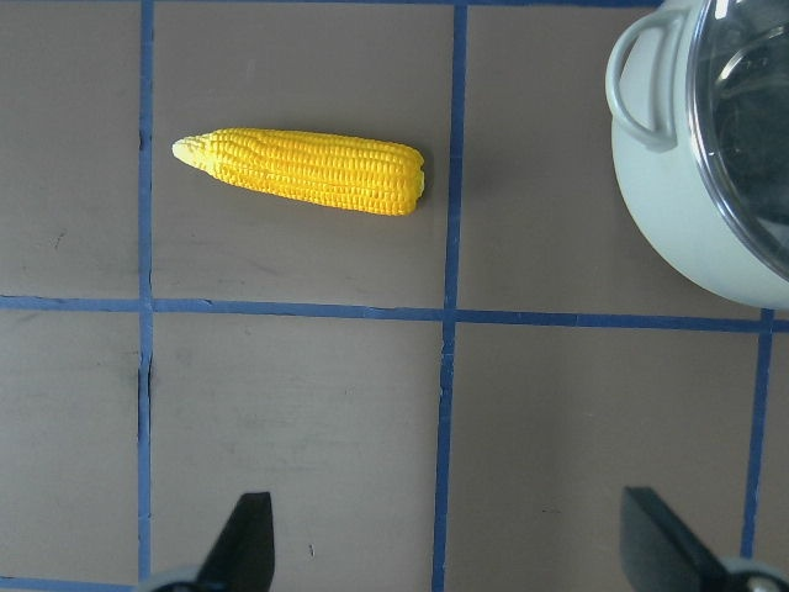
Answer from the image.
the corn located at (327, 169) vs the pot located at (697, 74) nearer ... The pot
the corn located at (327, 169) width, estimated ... 4.6 centimeters
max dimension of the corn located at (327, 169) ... 18.4 centimeters
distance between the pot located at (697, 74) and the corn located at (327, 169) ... 22.9 centimeters
